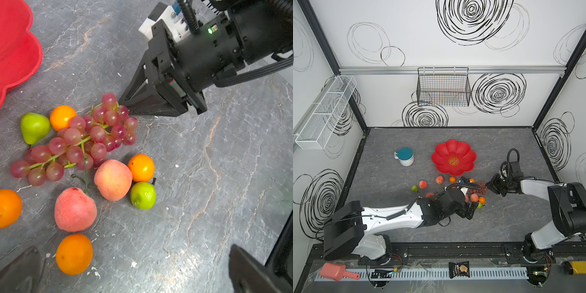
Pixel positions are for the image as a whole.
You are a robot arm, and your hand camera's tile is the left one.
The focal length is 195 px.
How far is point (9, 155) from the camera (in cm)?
22.3
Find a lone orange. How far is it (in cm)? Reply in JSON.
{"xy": [74, 254], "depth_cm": 17.3}
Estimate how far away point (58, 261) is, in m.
0.17
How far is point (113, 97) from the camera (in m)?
0.24
